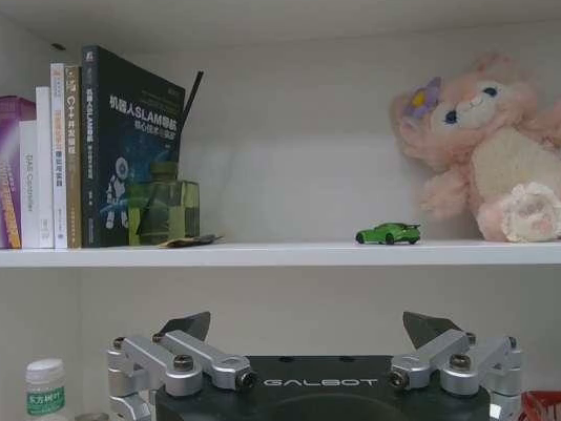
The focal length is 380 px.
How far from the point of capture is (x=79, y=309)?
2.315 ft

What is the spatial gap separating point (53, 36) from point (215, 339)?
58.5 cm

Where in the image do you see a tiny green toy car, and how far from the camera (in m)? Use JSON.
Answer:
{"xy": [389, 233], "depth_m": 0.448}

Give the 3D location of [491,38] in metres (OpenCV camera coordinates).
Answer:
(0.333, -0.273, 0.605)

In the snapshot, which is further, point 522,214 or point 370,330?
point 370,330

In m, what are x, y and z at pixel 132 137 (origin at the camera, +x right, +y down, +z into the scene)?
(-0.223, -0.111, 0.570)

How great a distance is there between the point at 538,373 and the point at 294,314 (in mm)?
406

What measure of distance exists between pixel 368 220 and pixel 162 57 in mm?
467

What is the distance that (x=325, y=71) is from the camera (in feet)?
2.117

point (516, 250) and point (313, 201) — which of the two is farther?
point (313, 201)

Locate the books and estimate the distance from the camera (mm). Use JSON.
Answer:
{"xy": [86, 152], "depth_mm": 508}

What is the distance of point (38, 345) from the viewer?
606 millimetres

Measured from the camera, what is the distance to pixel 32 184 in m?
0.525

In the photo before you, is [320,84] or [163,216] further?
[320,84]

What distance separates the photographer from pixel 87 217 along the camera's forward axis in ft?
1.661

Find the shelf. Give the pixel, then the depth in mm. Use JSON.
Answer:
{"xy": [285, 253], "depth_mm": 422}

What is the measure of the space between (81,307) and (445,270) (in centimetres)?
66.1

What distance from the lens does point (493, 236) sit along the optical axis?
0.471 metres

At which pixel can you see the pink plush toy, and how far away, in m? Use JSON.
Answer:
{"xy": [505, 156], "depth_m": 0.518}

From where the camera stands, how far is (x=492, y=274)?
624 mm

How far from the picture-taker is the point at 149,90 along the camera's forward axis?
60.1 centimetres
